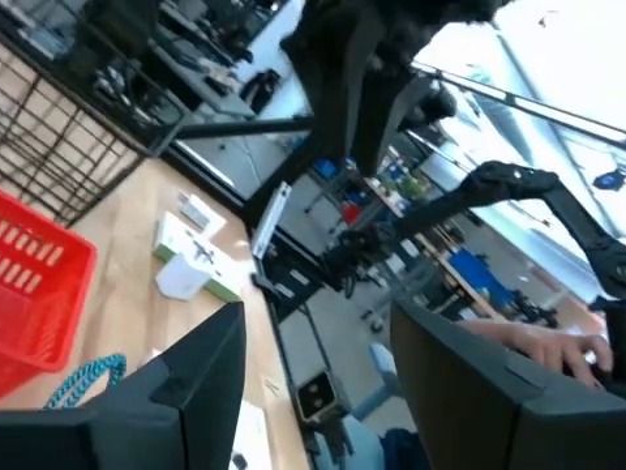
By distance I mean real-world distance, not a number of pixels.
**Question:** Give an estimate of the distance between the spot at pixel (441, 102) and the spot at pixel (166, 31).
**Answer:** Approximately 1194 millimeters.

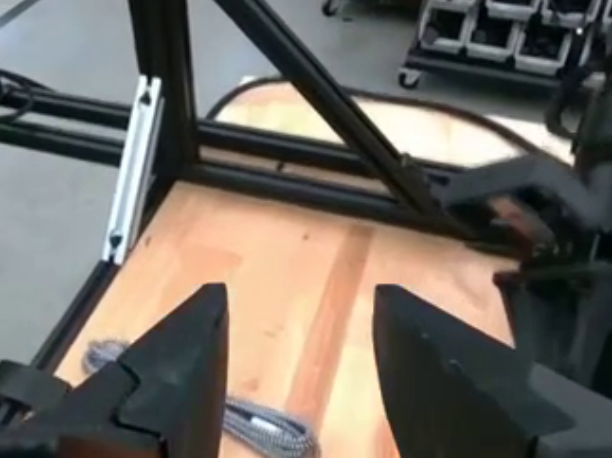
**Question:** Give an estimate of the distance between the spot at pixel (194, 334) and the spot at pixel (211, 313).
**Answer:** Approximately 8 millimeters.

